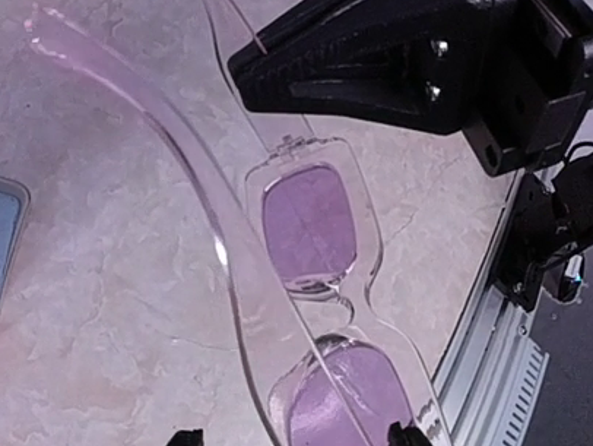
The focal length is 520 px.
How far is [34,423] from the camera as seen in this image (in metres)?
0.291

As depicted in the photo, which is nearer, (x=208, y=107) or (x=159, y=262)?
(x=159, y=262)

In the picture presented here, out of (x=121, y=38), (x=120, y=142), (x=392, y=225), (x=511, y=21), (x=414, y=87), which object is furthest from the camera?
(x=392, y=225)

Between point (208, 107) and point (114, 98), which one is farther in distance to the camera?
point (208, 107)

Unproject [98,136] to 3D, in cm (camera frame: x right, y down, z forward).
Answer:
(-16.1, -6.9, 39.6)

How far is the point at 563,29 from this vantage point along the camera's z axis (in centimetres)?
12.3

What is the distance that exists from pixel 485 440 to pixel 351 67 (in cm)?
41.1

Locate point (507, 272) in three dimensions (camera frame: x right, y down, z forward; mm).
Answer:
(232, 56, 535)

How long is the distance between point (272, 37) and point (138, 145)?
0.287 metres

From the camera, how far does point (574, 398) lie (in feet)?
1.689

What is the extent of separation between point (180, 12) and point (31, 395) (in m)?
0.388

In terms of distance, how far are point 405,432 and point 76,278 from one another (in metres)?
0.309

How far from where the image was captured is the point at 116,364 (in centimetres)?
33.3

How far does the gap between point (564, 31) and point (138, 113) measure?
1.201 feet

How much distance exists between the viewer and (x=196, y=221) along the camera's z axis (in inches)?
15.99

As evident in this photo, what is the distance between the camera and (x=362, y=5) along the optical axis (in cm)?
14.0

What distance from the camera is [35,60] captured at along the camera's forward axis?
15.57 inches

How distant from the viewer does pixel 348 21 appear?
0.461 ft

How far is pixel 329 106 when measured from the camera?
0.539 ft

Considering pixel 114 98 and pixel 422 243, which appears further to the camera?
pixel 422 243

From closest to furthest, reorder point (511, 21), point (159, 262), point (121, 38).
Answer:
point (511, 21) < point (159, 262) < point (121, 38)

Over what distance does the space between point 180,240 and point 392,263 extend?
200 mm

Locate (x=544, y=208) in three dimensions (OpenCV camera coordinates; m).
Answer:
(0.285, -0.014, 0.550)
